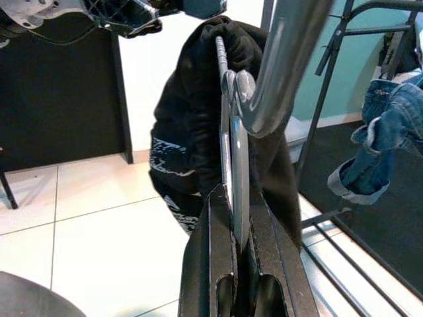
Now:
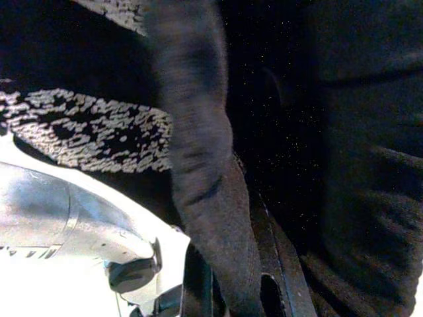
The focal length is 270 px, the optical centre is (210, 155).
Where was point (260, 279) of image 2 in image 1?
on the gripper
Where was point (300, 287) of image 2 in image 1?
on the gripper
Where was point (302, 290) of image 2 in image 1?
on the gripper
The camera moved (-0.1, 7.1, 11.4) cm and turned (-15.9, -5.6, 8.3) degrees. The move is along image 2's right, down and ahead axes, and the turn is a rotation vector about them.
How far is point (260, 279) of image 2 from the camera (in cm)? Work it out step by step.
In image 1: it moves with the camera, so can't triangulate
Estimated depth ~ 6.3 cm
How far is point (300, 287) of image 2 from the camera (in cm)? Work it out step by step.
In image 1: it moves with the camera, so can't triangulate
Estimated depth ~ 6.7 cm
